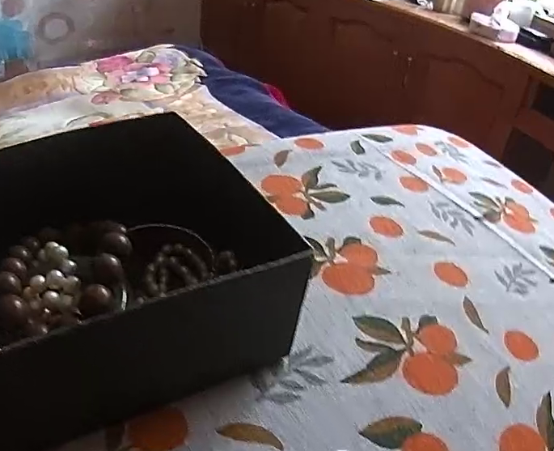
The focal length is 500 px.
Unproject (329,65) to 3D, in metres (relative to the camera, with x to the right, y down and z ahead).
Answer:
(0.183, -0.566, 1.686)

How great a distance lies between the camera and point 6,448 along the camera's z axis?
13.6cm

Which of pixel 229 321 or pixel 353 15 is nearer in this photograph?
pixel 229 321

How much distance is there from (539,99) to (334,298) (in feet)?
3.976

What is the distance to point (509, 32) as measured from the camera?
50.14 inches

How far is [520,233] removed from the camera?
0.322 m

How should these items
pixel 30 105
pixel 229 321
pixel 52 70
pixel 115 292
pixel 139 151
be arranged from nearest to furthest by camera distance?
1. pixel 229 321
2. pixel 115 292
3. pixel 139 151
4. pixel 30 105
5. pixel 52 70

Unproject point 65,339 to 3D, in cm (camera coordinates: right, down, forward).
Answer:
(-5.9, 3.0, 12.7)

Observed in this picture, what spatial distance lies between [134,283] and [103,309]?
0.036 m

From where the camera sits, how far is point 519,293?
0.874ft

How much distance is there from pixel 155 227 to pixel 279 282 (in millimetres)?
99

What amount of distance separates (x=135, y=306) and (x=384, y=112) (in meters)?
1.523

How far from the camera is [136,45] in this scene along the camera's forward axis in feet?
6.643

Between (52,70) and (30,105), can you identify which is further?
(52,70)

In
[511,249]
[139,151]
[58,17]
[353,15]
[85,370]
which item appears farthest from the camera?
[58,17]

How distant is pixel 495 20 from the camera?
1.254 meters

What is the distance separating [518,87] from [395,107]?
426mm

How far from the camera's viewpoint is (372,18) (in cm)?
148.7

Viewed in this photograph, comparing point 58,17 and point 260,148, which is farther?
point 58,17

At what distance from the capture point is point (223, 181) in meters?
0.215

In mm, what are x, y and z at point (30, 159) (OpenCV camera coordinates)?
(-114, -36, 214)

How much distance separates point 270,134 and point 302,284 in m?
0.902

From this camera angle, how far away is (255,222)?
0.198 metres
